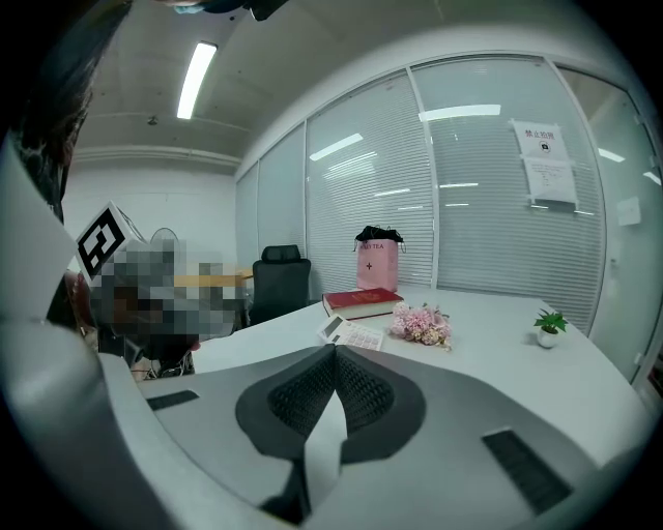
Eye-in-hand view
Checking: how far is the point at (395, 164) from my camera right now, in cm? 88
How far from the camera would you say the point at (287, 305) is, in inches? 52
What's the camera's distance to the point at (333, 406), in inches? 8
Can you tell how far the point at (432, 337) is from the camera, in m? 0.32
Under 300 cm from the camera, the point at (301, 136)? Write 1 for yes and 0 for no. 1
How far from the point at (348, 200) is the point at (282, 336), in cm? 106
